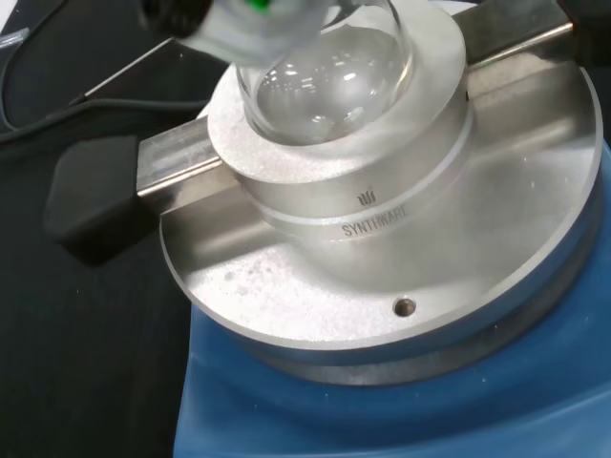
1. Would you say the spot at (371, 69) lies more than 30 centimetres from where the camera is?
No.
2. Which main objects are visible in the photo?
Glass flask, metal heating block with black handles, blue base, black cable
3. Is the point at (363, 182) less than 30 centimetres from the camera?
Yes.
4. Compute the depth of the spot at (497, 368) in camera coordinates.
16.6 centimetres.
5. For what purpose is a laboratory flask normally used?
Holding, mixing or heating liquids
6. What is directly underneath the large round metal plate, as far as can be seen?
A blue base with a dark rim
